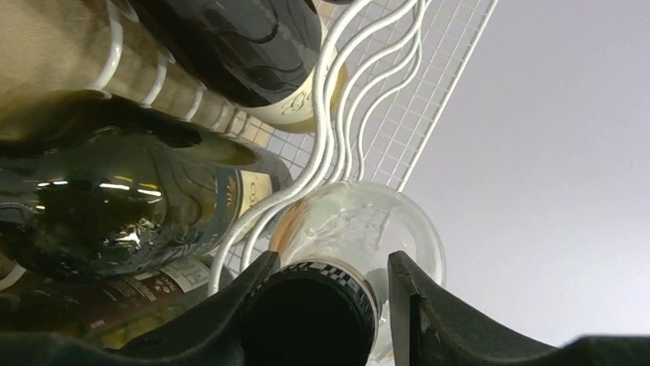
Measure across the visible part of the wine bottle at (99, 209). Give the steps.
True size ≈ 6.7 cm
Edges: (99, 91), (99, 277)
Size in pixels = 277 - 91 = 186 px
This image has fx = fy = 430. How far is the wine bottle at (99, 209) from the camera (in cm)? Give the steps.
Distance from the camera = focal length × true size / size in pixels = 430 × 6.7 / 186 = 15.5 cm
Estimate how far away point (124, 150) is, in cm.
15.1
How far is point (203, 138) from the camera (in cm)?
19.9
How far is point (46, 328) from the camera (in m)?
0.17
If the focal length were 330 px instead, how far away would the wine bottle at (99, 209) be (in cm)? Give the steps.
Distance from the camera = focal length × true size / size in pixels = 330 × 6.7 / 186 = 11.9 cm
